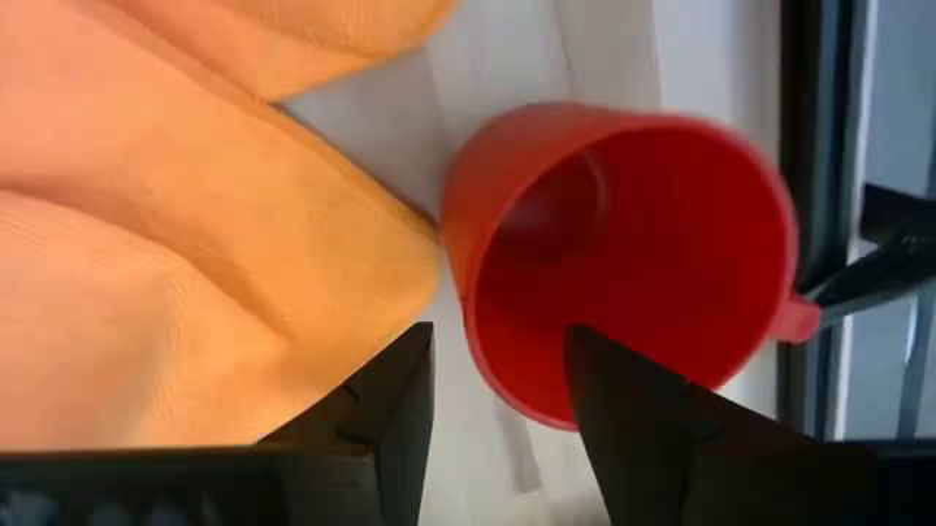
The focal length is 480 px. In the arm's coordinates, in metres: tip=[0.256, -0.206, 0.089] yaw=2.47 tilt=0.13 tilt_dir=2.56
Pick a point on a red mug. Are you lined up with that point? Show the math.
Red mug: pixel (629, 243)
Spot straight below the gripper: (464, 235)
Gap right in the picture ≈ 0.061 m
Gap up in the picture ≈ 0.000 m
Picture right, in the arm's axes = (cos(yaw), sin(yaw)) = (cos(2.47), sin(2.47)) = (-0.783, 0.622)
Picture up, in the arm's axes = (-sin(yaw), cos(yaw)) = (-0.622, -0.783)
Move = gap right × picture right + gap up × picture up = 0.061 × (-0.783, 0.622) + 0.000 × (-0.622, -0.783) = (-0.048, 0.038) m
Goal = tip + move = (0.256, -0.206) + (-0.048, 0.038) = (0.208, -0.168) m
Length of the move = √((-0.048)² + 0.038²) = 0.061 m
Lined up (within 0.02 m)? 0.061 ≥ 0.02, so no
